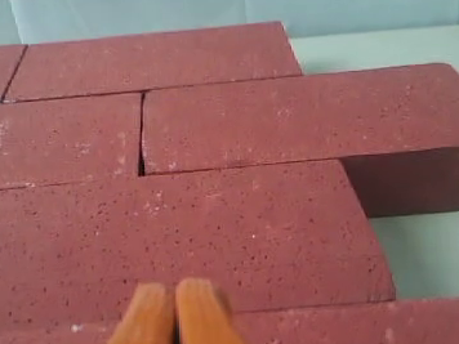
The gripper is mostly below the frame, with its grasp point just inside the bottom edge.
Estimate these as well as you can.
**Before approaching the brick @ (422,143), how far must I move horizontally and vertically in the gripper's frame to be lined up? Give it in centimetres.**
right: 15.3, down: 5.5

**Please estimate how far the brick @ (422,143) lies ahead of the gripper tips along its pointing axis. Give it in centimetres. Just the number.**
26.9

